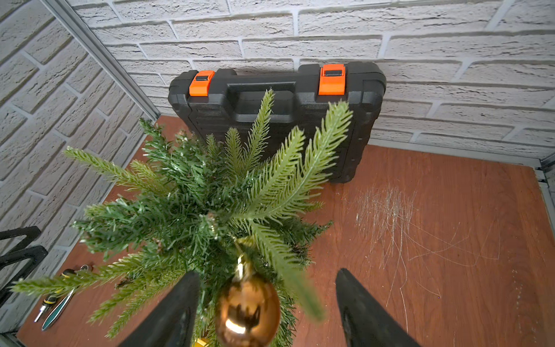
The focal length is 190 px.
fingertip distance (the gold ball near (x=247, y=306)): 3 centimeters
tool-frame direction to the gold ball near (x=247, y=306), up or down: down
